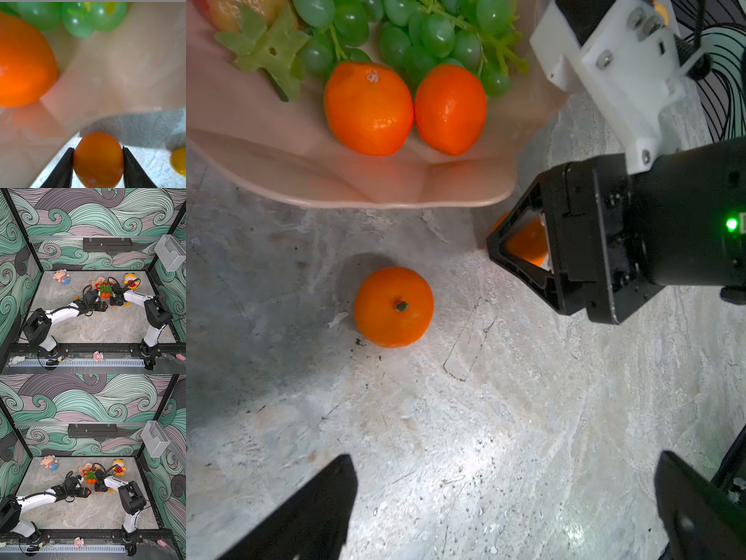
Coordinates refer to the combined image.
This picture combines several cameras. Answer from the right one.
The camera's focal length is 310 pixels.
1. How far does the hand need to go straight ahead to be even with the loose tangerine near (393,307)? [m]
Still 0.08 m.
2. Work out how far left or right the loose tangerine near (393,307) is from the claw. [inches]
Roughly 2 in to the left for the loose tangerine near (393,307).
